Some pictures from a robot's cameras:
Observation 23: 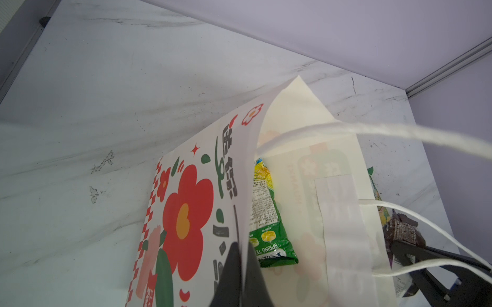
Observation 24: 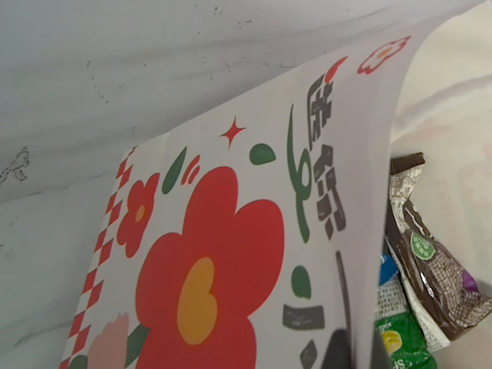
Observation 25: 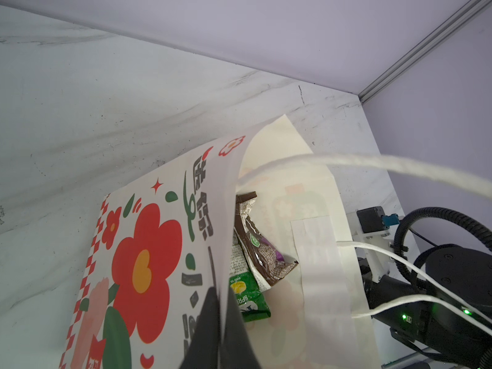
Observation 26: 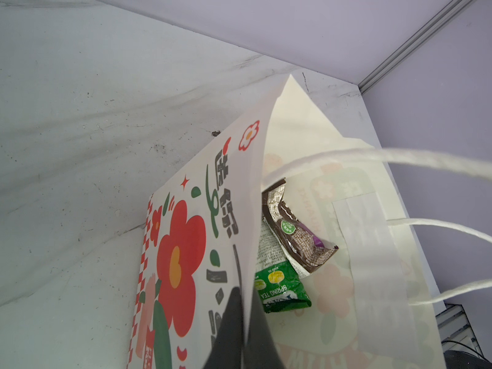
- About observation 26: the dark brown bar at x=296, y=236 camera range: 222mm
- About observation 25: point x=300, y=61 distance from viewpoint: 656mm
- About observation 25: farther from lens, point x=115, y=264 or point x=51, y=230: point x=51, y=230
